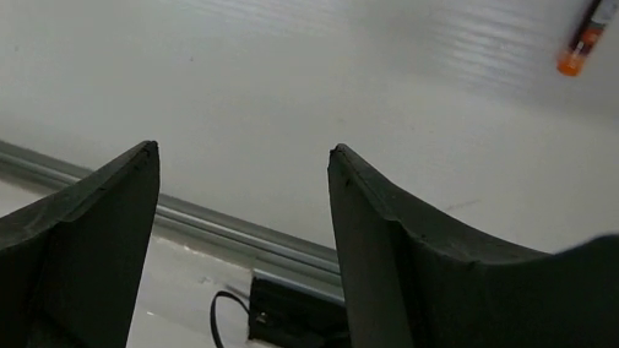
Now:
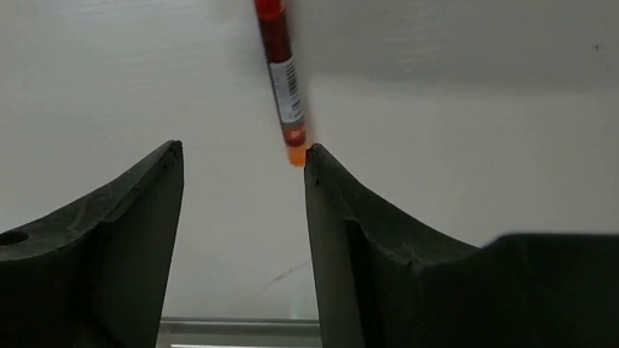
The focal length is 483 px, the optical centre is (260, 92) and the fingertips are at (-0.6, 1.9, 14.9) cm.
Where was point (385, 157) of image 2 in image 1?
out of view
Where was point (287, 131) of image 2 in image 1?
[587, 33]
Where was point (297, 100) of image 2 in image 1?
[617, 5]
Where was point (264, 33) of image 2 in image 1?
out of view
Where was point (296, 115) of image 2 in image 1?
[608, 18]
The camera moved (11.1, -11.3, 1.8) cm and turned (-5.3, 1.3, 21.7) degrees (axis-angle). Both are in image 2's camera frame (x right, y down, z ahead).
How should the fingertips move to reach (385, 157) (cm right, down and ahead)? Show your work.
In image 1: out of view, so can't triangulate
Estimated depth ≈ 20.4 cm
Right of the camera = (x - centre x) · depth / focal length = (385 - 260) · 20.4 / 483 = 5.3 cm
Down from the camera = (y - centre y) · depth / focal length = (157 - 92) · 20.4 / 483 = 2.7 cm
From the fingertips = (right, down, depth) - fingertips = (5.3, 2.7, 20.4) - (-0.6, 1.9, 14.9) = (5.9, 0.8, 5.5) cm
Between the fingers? no
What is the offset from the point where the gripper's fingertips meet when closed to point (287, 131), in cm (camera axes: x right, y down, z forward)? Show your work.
In image 1: (587, 33)
Lens distortion: small
Corrected for the turn = (587, 33) rotated by (5.3, -1.3, -21.7) degrees = (526, -128)
Shift in y = -128 - 131 = -259 px
Pixels from centre = -128 - 92 = -220 px
Depth = (focal length · move down - pixels from centre · move ahead) / shift = (483 · (-11.3) - (-220) · 1.8) / (-259) = (-5457.9 - (-396)) / (-259) = -5061.9 / (-259) = 19.5 cm
Right of the camera = (x - centre x) · depth / focal length = (287 - 260) · 19.5 / 483 = 1.1 cm
Down from the camera = (y - centre y) · depth / focal length = (131 - 92) · 19.5 / 483 = 1.6 cm
From the fingertips = (right, down, depth) - fingertips = (1.1, 1.6, 19.5) - (-0.6, 1.9, 14.9) = (1.7, -0.3, 4.6) cm
Between the fingers? no
